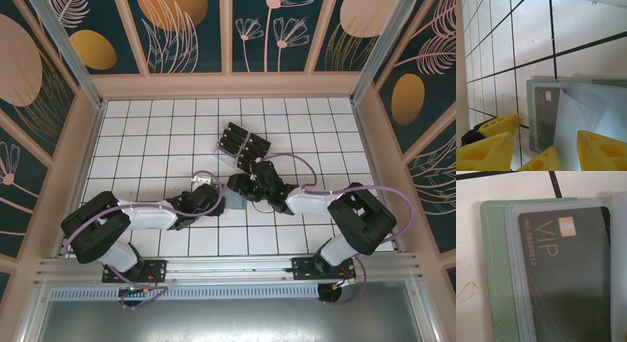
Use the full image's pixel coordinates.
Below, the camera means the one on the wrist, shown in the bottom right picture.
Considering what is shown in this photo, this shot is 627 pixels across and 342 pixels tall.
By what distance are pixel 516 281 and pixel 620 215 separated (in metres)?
0.072

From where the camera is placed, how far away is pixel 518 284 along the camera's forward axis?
101 mm

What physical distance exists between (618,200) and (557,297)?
2.71 inches

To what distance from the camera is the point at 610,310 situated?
10.6 centimetres

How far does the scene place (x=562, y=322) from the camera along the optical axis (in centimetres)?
9.9

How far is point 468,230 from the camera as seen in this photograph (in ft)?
0.363

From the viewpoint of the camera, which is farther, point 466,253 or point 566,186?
point 566,186

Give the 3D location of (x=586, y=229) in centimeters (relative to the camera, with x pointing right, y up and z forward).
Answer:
(2.5, 1.5, 11.3)

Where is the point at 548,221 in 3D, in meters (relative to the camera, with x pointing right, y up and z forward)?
(0.004, 0.019, 0.110)

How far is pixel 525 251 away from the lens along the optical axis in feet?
0.341

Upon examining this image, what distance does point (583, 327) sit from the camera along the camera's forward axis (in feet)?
0.330

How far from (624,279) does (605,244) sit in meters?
0.021

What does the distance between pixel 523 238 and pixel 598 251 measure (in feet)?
0.136

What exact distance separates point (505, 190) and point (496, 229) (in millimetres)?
30

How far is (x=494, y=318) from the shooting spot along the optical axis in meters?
0.095

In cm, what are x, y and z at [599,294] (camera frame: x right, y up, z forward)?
(3.0, -2.0, 10.6)

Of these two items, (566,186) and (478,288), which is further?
(566,186)

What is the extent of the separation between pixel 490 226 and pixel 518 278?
3.2 centimetres

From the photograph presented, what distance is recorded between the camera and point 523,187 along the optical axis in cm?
12.3

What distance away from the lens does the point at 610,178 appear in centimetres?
13.6

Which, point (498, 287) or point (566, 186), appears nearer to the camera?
point (498, 287)
